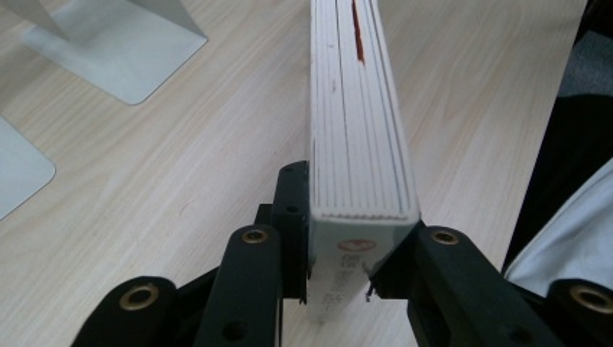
How far away does the spot at pixel [165, 232] sit from the point where this was shot? Answer in metres. Answer in JSON.
Answer:
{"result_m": 0.189}
Find the distance between the spot at pixel [155, 100] and the camera. Answer in metres. Answer in JSON.
Answer:
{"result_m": 0.233}
whats closer to the camera the spot at pixel [435, 80] or the spot at pixel [461, 250]
Answer in JSON.
Answer:
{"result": "spot at pixel [461, 250]"}
How far back from the lens is the spot at pixel [326, 249]? Answer in metres. Answer in JSON.
Answer:
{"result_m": 0.070}
Tell me which of the spot at pixel [401, 100] and the spot at pixel [200, 294] sits nearer to the lens. Answer in JSON.
Answer:
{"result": "spot at pixel [200, 294]"}
